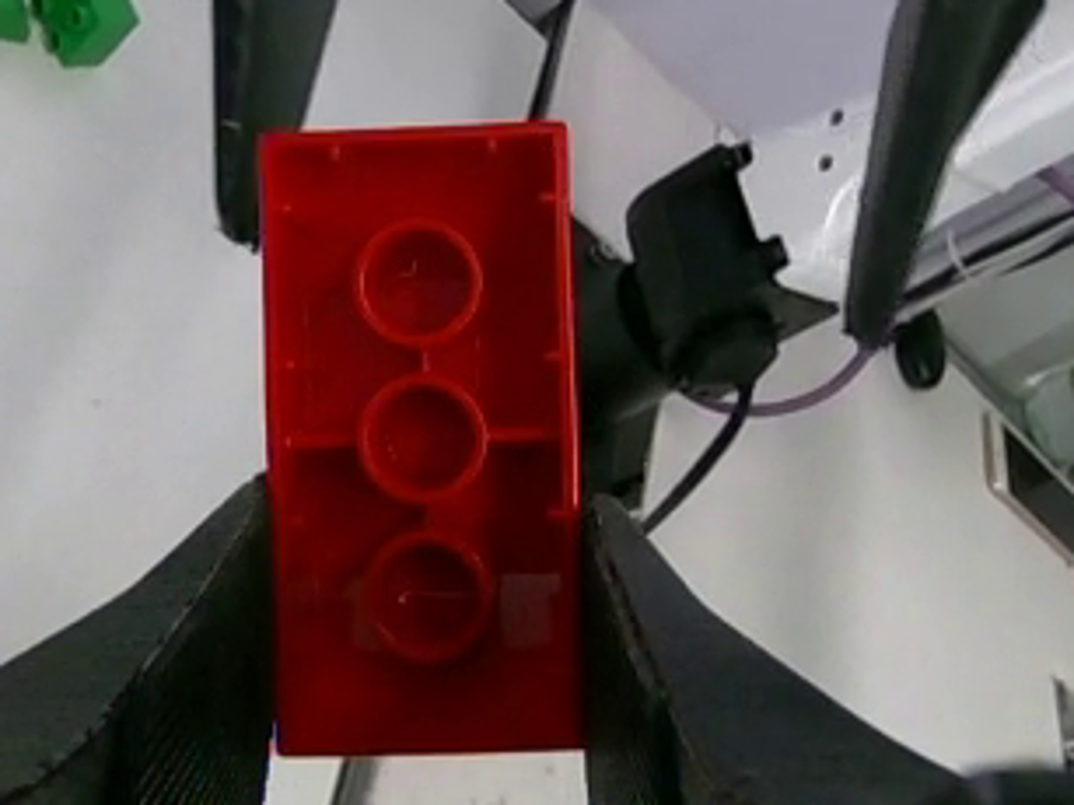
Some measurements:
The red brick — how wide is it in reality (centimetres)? 3.2 cm
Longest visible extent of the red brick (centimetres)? 6.3 cm
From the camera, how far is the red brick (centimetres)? 13.6 cm
